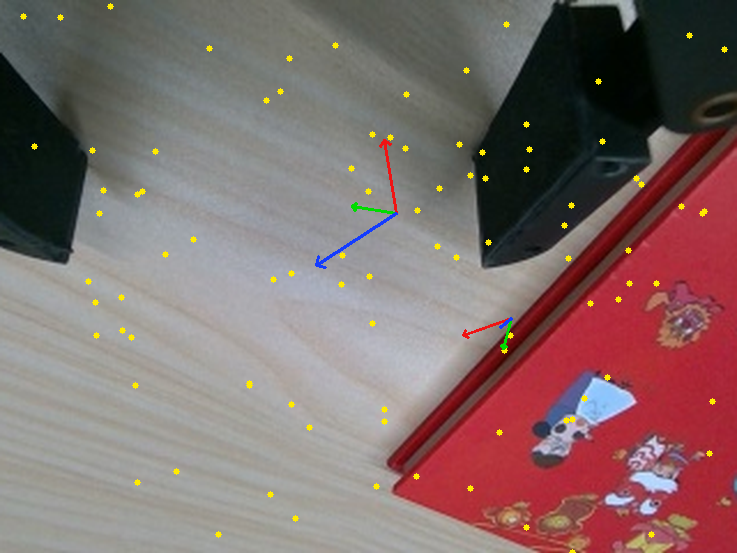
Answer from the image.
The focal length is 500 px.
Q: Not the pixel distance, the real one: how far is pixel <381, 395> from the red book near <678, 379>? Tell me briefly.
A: Straight line: 2.7 inches.
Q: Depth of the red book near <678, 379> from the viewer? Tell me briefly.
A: Its depth is about 4.7 inches.
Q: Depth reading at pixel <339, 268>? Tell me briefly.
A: I'd say 4.4 inches.
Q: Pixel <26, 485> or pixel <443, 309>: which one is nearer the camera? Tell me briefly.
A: pixel <443, 309>
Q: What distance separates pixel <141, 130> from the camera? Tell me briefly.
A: Somewhere near 3.7 inches.
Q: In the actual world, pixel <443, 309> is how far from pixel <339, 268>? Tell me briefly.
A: 1.1 inches or so.
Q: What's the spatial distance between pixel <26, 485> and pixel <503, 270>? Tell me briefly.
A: Close to 5.9 inches.
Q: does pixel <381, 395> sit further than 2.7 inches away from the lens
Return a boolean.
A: true
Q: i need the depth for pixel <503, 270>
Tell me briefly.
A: It's roughly 4.6 inches from the lens.
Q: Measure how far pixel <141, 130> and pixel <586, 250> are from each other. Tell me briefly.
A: I'd say 3.8 inches.
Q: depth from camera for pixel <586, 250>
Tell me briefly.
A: The camera is 4.5 inches from pixel <586, 250>.
